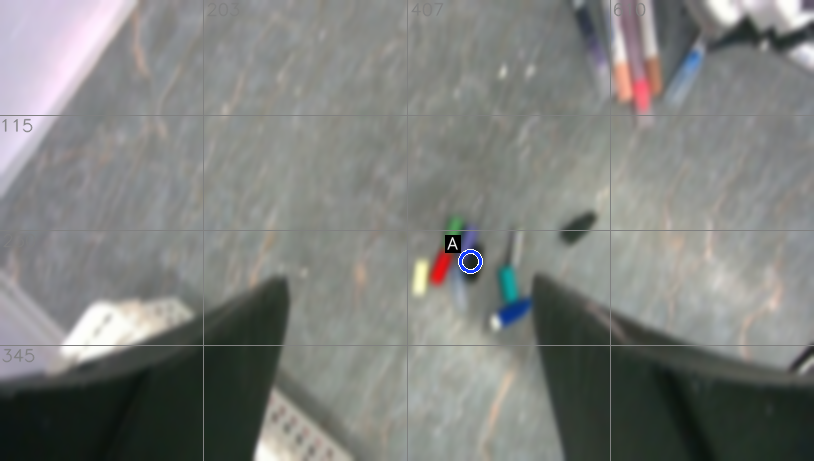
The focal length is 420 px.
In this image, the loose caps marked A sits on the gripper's right.
